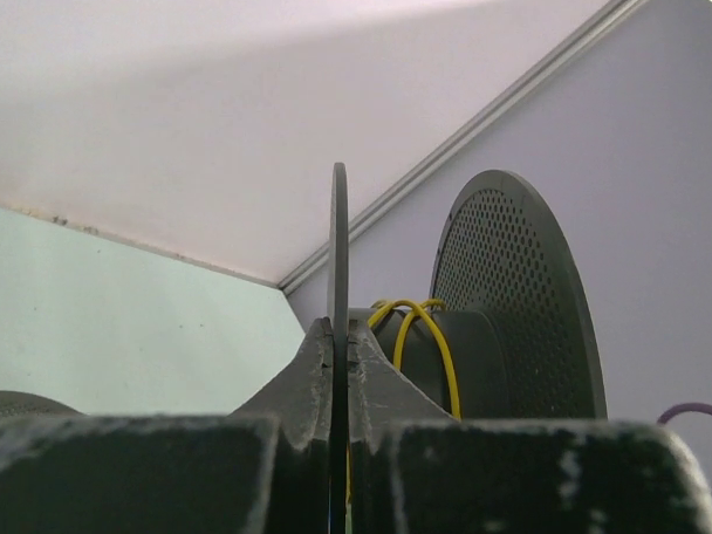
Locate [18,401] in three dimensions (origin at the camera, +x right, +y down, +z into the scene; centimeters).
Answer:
(-24.8, 9.8, 36.3)

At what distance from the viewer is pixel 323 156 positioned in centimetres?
84.7

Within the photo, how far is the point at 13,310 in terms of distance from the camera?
1.623 feet

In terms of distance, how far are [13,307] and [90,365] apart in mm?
95

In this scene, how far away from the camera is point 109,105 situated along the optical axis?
1.900ft

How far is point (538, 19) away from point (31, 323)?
0.868 metres

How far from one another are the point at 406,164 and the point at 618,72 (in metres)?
0.409

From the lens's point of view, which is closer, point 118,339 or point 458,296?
point 458,296

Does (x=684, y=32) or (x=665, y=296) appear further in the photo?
(x=684, y=32)

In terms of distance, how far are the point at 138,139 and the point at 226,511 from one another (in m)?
0.687

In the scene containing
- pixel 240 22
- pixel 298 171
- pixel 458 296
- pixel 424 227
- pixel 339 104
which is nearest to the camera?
pixel 458 296

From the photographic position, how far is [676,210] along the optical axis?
82.3 centimetres

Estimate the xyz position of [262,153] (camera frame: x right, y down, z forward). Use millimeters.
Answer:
(-143, -173, 771)

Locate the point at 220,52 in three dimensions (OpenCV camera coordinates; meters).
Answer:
(-0.163, -0.259, 0.602)

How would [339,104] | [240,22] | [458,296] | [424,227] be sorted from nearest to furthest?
[458,296], [240,22], [339,104], [424,227]

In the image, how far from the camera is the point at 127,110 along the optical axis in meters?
0.596

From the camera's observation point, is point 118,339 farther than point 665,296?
No

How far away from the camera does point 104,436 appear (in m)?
0.033

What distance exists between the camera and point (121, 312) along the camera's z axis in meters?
0.621

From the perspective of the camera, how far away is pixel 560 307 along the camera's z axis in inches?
5.39

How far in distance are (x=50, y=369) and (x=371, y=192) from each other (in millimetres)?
668

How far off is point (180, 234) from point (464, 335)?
715 mm

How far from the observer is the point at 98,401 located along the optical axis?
19.88 inches
